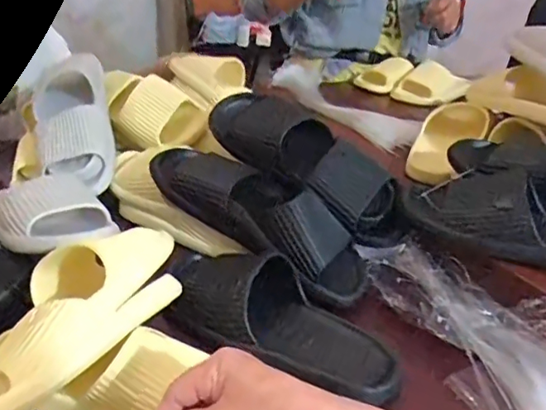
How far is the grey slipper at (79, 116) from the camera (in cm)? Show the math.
Edges: (76, 53), (98, 194)
Physical size across the view ≈ 20.5 cm
Size in pixels = √((98 − 76)² + (194 − 53)²) = 143 px
Focal length ≈ 550 px
Depth = focal length × physical size / size in pixels = 550 × 20.5 / 143 = 78.8 cm
